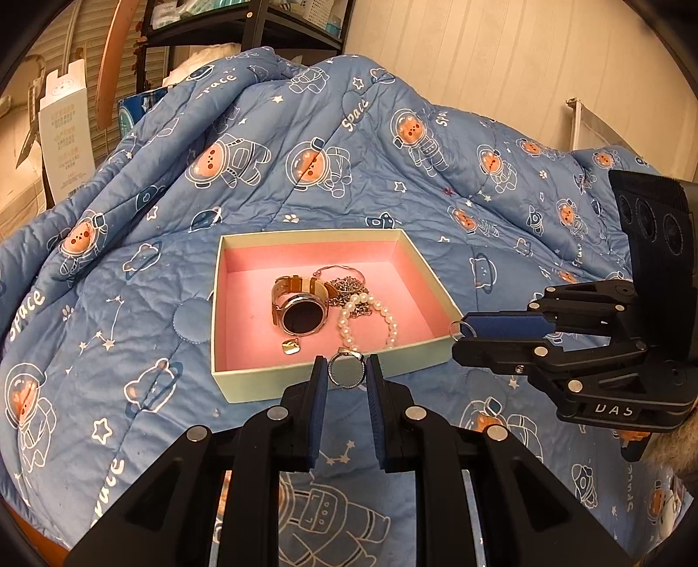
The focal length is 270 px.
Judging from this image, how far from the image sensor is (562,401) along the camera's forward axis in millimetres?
79

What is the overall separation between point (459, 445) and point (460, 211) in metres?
0.48

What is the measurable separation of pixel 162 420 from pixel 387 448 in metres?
0.17

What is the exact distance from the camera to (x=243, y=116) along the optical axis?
0.958 ft

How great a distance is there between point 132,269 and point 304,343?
0.731 ft

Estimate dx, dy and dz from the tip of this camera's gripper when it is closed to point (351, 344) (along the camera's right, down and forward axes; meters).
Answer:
(0.003, 0.010, 0.102)

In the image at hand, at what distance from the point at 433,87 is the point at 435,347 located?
4.301 feet

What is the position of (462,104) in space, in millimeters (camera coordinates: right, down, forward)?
(548, -911, 959)

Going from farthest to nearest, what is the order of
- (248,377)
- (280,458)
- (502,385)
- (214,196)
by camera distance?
(214,196) → (502,385) → (248,377) → (280,458)

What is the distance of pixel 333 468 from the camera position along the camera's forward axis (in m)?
0.15

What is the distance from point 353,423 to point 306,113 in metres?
0.38

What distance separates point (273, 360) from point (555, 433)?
0.30 m

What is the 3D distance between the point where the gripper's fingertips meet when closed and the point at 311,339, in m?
0.11

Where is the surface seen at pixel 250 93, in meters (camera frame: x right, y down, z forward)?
(-0.157, -0.320, 0.319)

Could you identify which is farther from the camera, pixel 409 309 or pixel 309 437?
pixel 409 309

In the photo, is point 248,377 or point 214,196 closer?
point 248,377

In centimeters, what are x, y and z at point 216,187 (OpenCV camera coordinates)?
(-17.3, -14.0, 30.1)

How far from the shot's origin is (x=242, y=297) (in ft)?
0.82

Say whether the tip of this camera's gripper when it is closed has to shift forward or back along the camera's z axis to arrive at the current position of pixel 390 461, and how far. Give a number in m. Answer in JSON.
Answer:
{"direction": "back", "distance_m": 0.064}

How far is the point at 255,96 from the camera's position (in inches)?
12.51

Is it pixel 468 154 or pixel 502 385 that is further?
pixel 468 154

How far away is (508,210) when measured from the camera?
46.1 cm

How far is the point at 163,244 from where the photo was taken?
0.28 meters

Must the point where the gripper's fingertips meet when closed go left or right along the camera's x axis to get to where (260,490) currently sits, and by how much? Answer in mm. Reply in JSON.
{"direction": "left", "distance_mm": 20}

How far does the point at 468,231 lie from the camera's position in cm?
43.3

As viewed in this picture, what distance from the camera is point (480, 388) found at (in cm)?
22.6

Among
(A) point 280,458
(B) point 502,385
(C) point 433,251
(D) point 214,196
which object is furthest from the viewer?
(C) point 433,251
